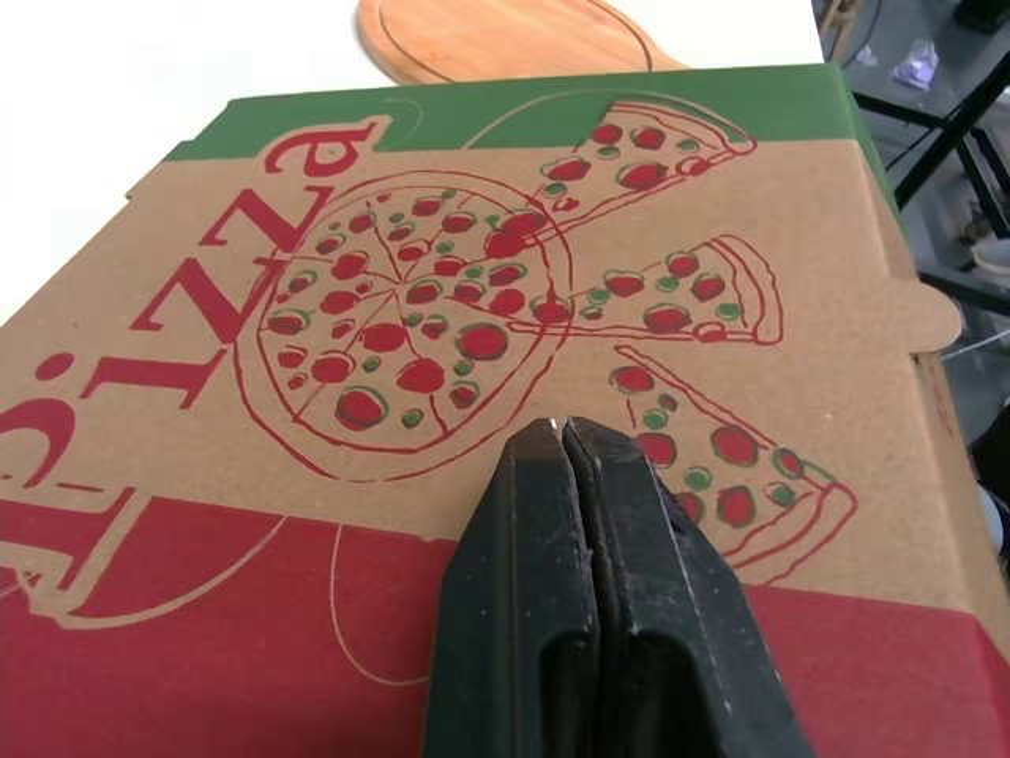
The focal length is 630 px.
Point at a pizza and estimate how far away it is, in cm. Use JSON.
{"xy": [710, 292], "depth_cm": 12.3}
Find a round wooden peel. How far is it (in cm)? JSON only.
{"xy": [422, 40], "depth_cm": 36.1}
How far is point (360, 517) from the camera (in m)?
0.10
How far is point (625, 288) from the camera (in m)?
0.13
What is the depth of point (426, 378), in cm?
12.1
